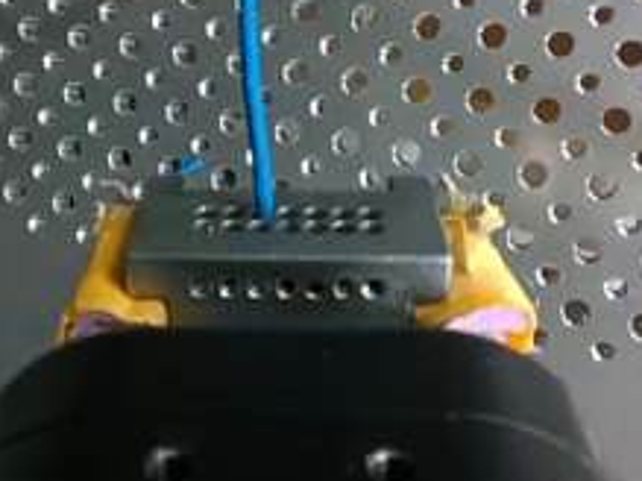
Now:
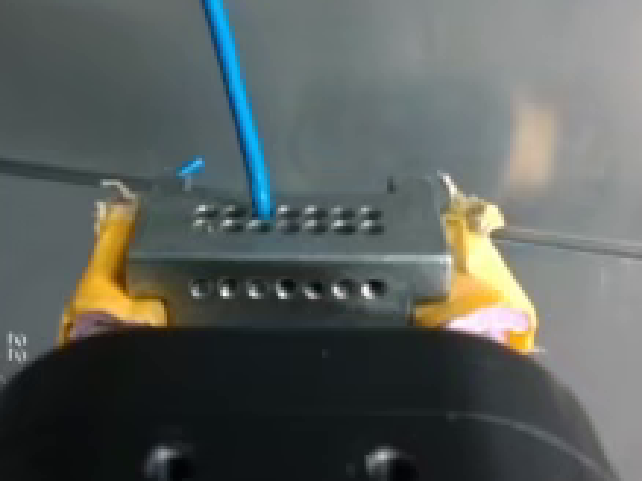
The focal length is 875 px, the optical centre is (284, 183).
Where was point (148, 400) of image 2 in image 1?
on the gripper
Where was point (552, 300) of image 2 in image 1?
out of view
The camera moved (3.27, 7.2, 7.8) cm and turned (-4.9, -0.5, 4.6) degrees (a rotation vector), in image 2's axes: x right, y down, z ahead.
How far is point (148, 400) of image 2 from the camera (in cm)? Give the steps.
In image 1: it moves with the camera, so can't triangulate
Depth by eye ≈ 8.0 cm
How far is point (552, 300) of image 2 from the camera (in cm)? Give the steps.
In image 1: out of view, so can't triangulate
Depth by eye ≈ 21.7 cm
